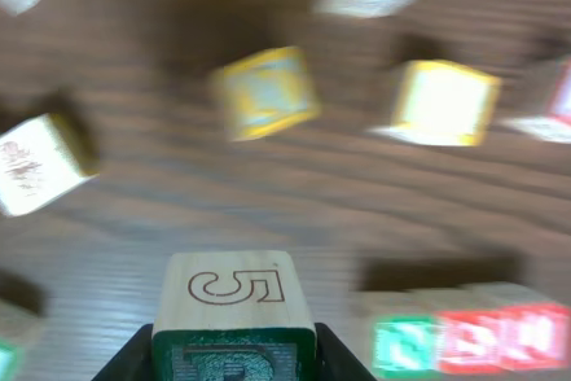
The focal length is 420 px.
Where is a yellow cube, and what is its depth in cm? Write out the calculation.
Pixel: (266, 95)
Opposite edges: (252, 56), (278, 130)
Span in the image = √((278 − 252)² + (130 − 56)²) = 78 px
True span ≈ 3.1 cm
Depth = focal length × true span ÷ span in the image = 420 × 3.1 ÷ 78 = 16.7 cm
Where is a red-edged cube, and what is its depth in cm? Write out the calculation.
Pixel: (470, 320)
Opposite edges: (456, 289), (456, 373)
Span in the image = 373 − 289 = 84 px
True span ≈ 4.0 cm
Depth = focal length × true span ÷ span in the image = 420 × 4.0 ÷ 84 = 20.0 cm
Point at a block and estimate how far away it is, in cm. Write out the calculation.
Pixel: (233, 333)
Opposite edges: (153, 342), (315, 342)
Span in the image = 315 − 153 = 162 px
True span ≈ 3.0 cm
Depth = focal length × true span ÷ span in the image = 420 × 3.0 ÷ 162 = 7.8 cm
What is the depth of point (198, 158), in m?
0.20
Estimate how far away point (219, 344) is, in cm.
7.6
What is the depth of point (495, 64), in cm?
20.4
